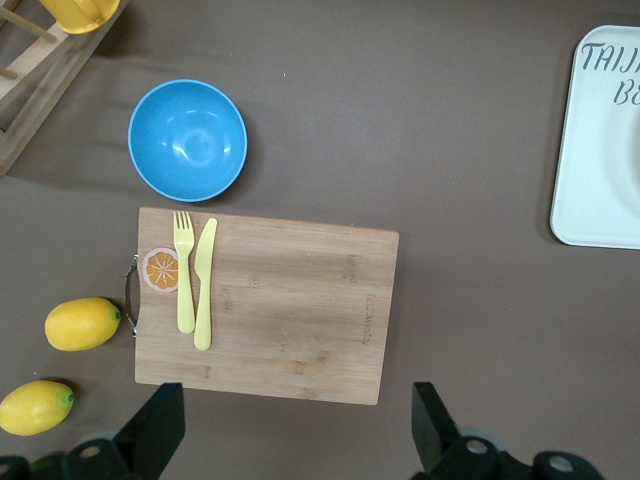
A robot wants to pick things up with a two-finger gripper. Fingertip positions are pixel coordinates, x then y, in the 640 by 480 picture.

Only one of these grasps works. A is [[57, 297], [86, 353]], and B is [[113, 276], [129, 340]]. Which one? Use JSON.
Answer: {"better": "A", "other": "slips"}

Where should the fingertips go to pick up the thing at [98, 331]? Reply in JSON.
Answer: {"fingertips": [[66, 292], [106, 349]]}

